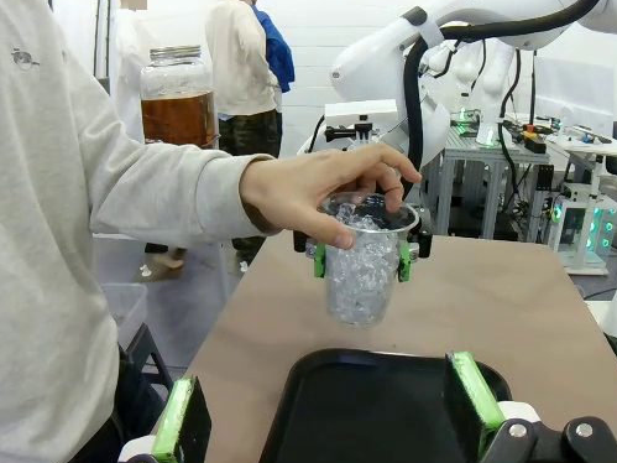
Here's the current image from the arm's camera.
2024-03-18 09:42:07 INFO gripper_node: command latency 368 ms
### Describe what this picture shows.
A person in a light sweatshirt reaches over a clear cup held by a robot gripper, above a table with a black tray on it.

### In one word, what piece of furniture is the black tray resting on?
Table

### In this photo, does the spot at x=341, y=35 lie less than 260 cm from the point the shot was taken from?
No.

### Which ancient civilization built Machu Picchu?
The Inca

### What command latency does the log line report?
The log line reports a command latency of 368 ms.

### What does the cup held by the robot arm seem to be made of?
Clear plastic

